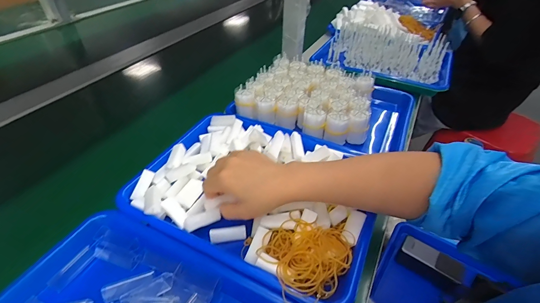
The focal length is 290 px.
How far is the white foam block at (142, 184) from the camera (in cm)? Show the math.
Edge pixels: (147, 169), (131, 200)
True size ≈ 5.0 cm
Size in the image = √((147 - 131)² + (200 - 169)²) = 35 px
Depth = focal length · true size / size in the image = 290 · 5.0 / 35 = 41.4 cm
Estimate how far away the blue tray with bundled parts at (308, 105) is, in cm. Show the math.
Edge pixels: (234, 90), (405, 139)
True size ≈ 36.1 cm
Size in the image = √((405 - 234)² + (139 - 90)²) = 178 px
Depth = focal length · true size / size in the image = 290 · 36.1 / 178 = 58.8 cm
